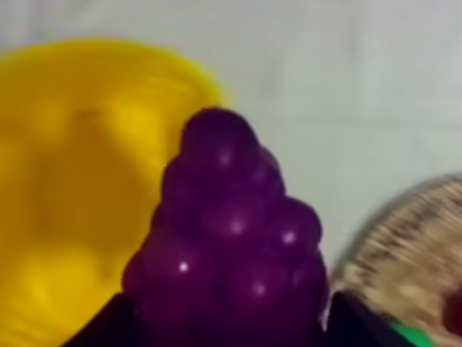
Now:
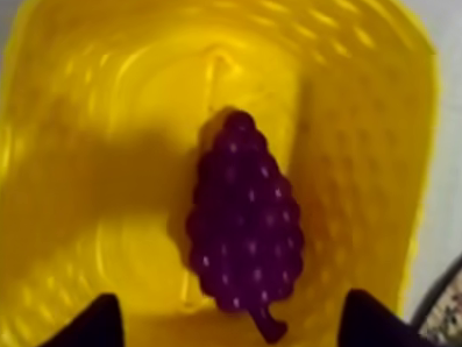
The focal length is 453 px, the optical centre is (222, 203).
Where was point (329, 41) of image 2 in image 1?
[166, 94]
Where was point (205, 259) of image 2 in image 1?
moved
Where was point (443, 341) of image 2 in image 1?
hidden
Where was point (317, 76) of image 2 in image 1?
[174, 123]
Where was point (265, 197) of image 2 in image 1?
moved
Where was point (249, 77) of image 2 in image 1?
[124, 134]
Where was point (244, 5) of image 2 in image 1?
[101, 81]
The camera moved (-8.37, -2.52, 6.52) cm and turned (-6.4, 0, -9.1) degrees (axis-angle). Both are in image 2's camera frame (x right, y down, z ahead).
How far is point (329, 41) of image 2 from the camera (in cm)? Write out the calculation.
In image 1: (166, 94)
Lens distortion: too large to triangulate
Estimated depth ≈ 23.7 cm
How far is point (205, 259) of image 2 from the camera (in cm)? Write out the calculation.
In image 1: it moved, so can't triangulate
Estimated depth ≈ 25.8 cm
